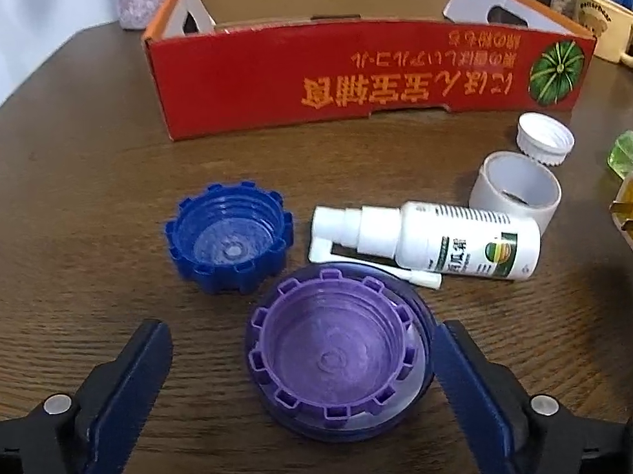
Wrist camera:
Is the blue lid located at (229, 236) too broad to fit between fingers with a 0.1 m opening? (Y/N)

N.

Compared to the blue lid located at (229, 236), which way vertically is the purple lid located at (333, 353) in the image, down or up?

Down.

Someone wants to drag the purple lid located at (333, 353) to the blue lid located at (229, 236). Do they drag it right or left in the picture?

Left.

